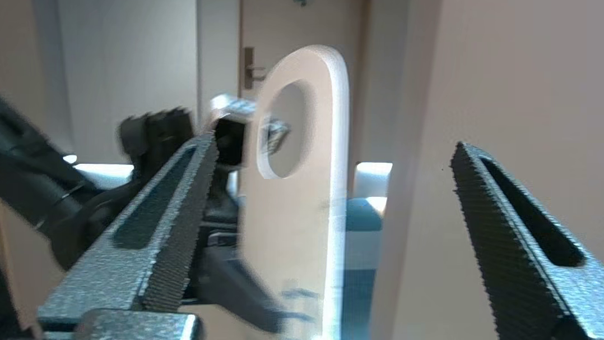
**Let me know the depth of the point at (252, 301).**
18.1 centimeters.

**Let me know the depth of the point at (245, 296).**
18.3 centimeters.

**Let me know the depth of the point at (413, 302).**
76.4 centimeters.

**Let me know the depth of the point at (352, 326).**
155.9 centimeters.

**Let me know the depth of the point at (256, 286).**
18.4 centimeters.

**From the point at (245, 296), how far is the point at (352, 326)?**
152.5 centimeters.

